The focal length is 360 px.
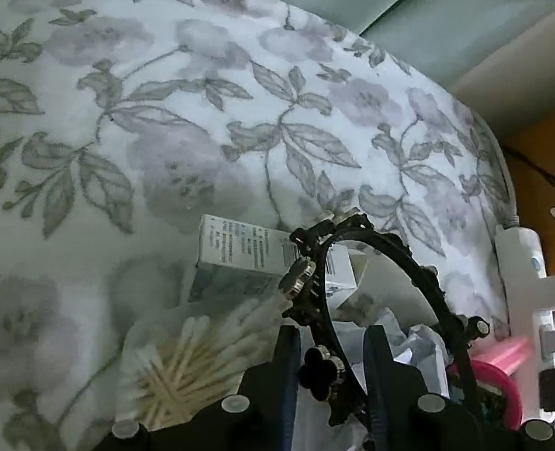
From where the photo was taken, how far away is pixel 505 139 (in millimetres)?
352

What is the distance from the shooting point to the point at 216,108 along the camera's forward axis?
0.721 feet

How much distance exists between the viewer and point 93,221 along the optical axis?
16.6 centimetres

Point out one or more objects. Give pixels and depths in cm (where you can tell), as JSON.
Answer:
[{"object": "flowered cloth", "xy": [97, 124], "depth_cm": 18.4}, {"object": "black studded headband", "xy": [389, 252]}, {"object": "small white box", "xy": [237, 258], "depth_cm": 15.2}]

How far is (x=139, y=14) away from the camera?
0.737ft

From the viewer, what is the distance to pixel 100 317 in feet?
0.496

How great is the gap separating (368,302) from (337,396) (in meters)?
0.112

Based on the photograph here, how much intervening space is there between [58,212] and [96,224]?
2.3 centimetres

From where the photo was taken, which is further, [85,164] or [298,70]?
[298,70]

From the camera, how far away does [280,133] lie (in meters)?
0.232

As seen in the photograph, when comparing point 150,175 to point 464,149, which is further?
point 464,149

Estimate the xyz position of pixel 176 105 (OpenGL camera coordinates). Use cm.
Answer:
(-6.4, 7.4, -20.9)

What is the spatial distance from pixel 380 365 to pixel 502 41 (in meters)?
0.351

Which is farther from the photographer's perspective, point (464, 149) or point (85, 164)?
point (464, 149)

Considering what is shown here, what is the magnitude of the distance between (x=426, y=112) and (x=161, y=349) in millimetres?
310

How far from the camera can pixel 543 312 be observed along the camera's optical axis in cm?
23.8

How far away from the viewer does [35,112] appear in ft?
0.559

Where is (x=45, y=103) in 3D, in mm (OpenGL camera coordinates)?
(-142, 74, -175)
